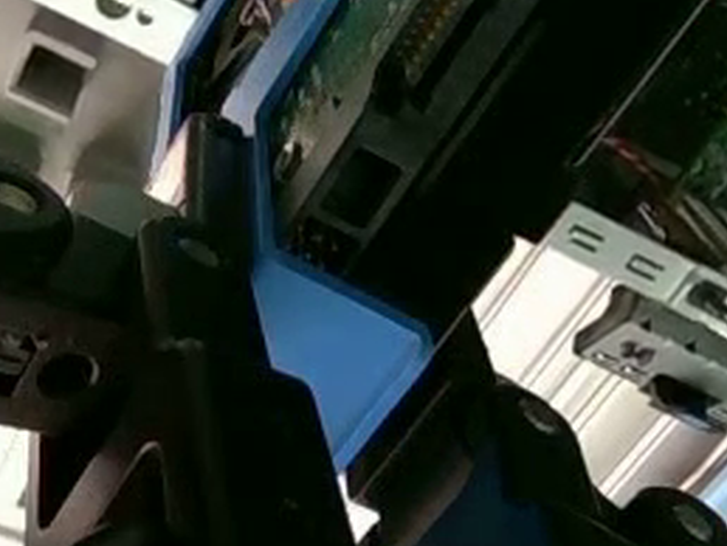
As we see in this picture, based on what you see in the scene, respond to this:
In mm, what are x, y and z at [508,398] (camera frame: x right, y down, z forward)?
(17, 15, 135)

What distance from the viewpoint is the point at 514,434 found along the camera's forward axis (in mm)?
127

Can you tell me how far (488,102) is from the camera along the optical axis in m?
0.131

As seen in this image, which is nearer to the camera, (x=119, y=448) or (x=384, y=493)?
(x=119, y=448)

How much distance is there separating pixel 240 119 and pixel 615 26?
0.059 m

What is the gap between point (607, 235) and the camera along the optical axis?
33.9 centimetres

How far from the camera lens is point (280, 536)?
8.2 cm

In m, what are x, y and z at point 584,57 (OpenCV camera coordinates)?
(0.024, -0.024, 0.129)

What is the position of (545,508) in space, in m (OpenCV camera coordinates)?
(0.017, 0.023, 0.109)

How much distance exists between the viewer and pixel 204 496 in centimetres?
8.3

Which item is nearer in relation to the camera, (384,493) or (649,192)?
(384,493)

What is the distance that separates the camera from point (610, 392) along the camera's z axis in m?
0.589

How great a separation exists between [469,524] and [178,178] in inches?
2.35

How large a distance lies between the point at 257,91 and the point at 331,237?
0.036 m

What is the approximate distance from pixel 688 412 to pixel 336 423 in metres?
0.303

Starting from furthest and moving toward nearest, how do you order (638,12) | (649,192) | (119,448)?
(649,192) > (638,12) > (119,448)

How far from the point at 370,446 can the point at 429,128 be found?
40 mm

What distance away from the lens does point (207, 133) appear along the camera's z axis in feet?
0.496

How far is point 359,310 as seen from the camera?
0.132m

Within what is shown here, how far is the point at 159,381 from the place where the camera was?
98 millimetres

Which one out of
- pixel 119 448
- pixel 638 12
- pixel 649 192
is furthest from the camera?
pixel 649 192

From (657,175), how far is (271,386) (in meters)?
0.269
